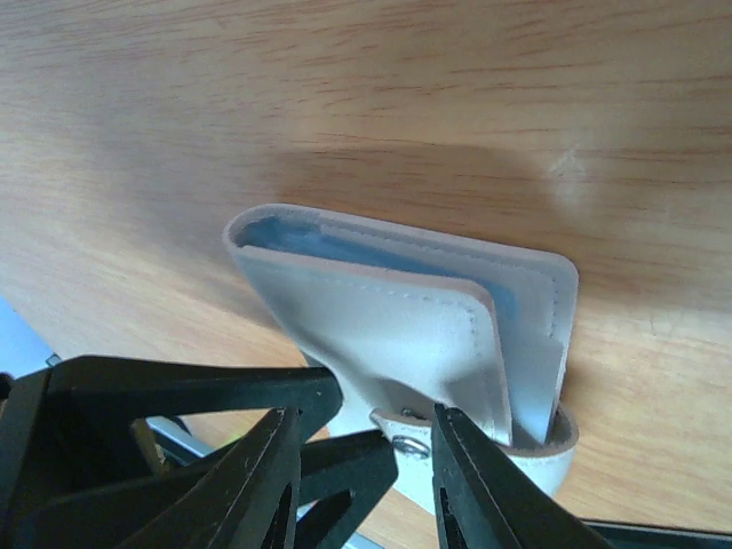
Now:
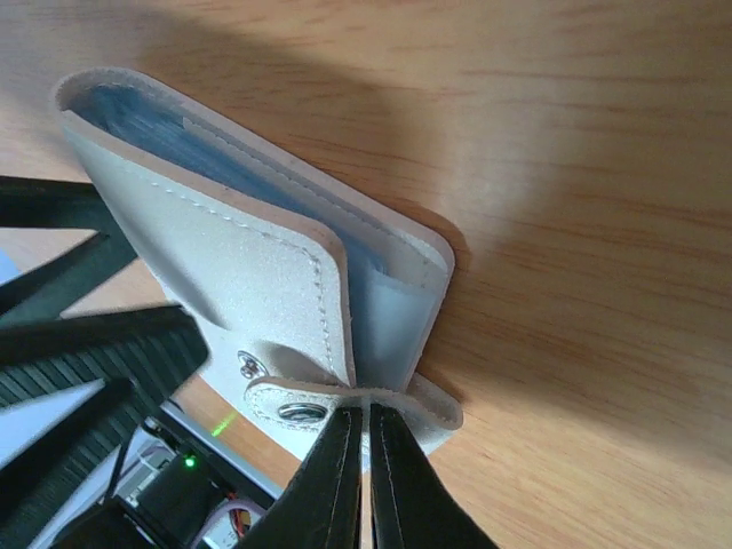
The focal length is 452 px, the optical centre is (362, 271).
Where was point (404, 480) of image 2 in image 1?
on the gripper
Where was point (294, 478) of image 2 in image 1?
on the gripper
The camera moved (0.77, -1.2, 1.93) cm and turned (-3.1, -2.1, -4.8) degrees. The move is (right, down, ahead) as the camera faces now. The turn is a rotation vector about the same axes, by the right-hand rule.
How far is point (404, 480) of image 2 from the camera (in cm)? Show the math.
In image 1: it moves with the camera, so can't triangulate
Depth by eye ~ 6.3 cm
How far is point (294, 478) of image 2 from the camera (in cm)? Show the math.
In image 1: it moves with the camera, so can't triangulate
Depth by eye ~ 6.5 cm
